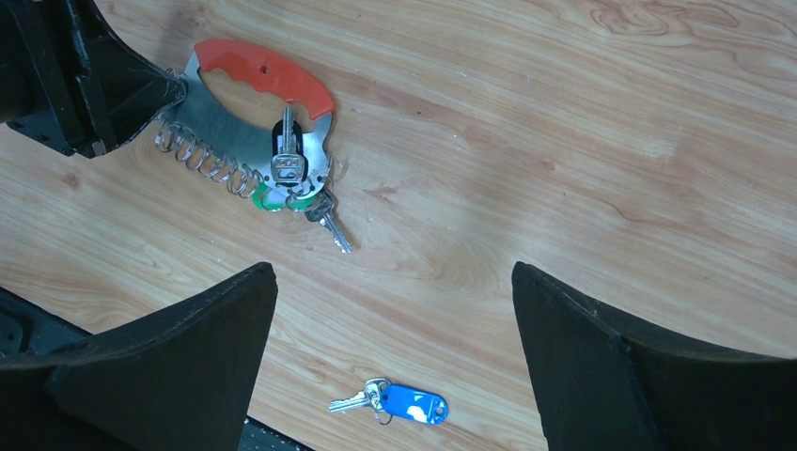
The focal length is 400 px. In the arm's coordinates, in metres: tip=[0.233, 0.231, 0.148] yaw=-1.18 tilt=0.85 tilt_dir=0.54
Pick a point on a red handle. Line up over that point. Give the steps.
Red handle: pixel (253, 65)
Spot straight below the gripper: (421, 241)
Error right in the image ≈ -0.120 m
Error up in the image ≈ 0.128 m
Image right, in the arm's axes = (cos(yaw), sin(yaw)) = (cos(-1.18), sin(-1.18)) = (0.381, -0.925)
Image up, in the arm's axes = (-sin(yaw), cos(yaw)) = (0.925, 0.381)
Move = error right × image right + error up × image up = -0.120 × (0.381, -0.925) + 0.128 × (0.925, 0.381) = (0.073, 0.160) m
Target = tip + move = (0.233, 0.231) + (0.073, 0.160) = (0.306, 0.391) m
Distance to move = √(0.073² + 0.160²) = 0.176 m
Already lined up (within 0.02 m)? 0.176 ≥ 0.02, so no
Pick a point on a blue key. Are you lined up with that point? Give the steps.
Blue key: pixel (414, 404)
Spot straight below the gripper: (421, 241)
Error right in the image ≈ -0.005 m
Error up in the image ≈ -0.116 m
Image right, in the arm's axes = (cos(yaw), sin(yaw)) = (cos(-1.18), sin(-1.18)) = (0.381, -0.925)
Image up, in the arm's axes = (-sin(yaw), cos(yaw)) = (0.925, 0.381)
Move = error right × image right + error up × image up = -0.005 × (0.381, -0.925) + (-0.116) × (0.925, 0.381) = (-0.109, -0.040) m
Target = tip + move = (0.233, 0.231) + (-0.109, -0.040) = (0.124, 0.191) m
Distance to move = √((-0.109)² + (-0.040)²) = 0.116 m
Lined up (within 0.02 m)? 0.116 ≥ 0.02, so no
